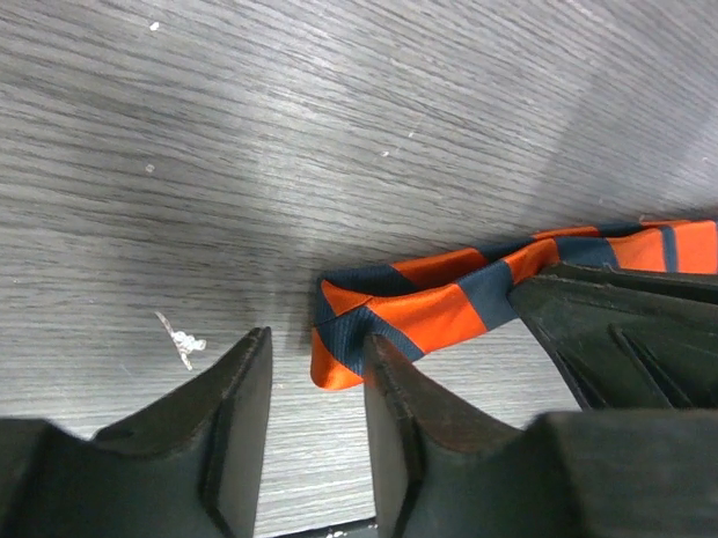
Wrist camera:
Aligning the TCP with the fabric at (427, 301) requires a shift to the right.
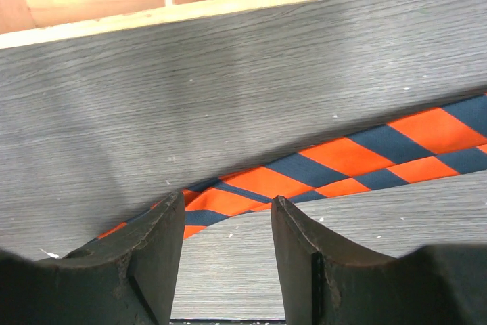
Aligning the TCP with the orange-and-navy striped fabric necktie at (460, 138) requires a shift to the right.
